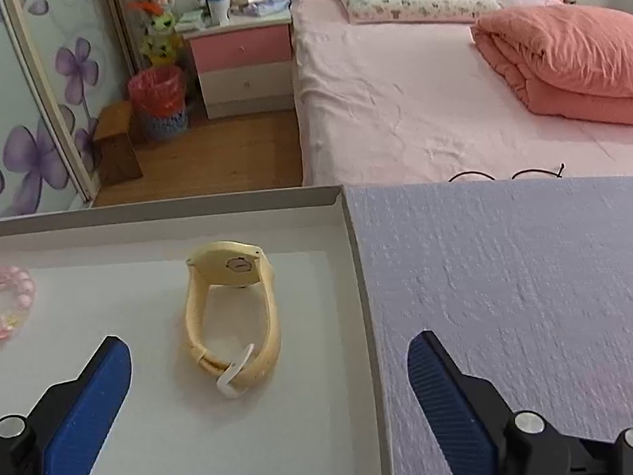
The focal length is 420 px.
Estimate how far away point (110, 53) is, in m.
1.82
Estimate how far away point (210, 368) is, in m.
0.19
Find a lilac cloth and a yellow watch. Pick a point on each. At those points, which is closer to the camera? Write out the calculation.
Lilac cloth: pixel (611, 307), depth ≈ 19.9 cm
Yellow watch: pixel (228, 263), depth ≈ 23.0 cm
Compare the depths: 19.9 < 23.0
Closer: lilac cloth
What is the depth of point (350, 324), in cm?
22.1
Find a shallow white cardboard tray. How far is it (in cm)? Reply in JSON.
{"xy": [284, 469], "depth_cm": 17.0}
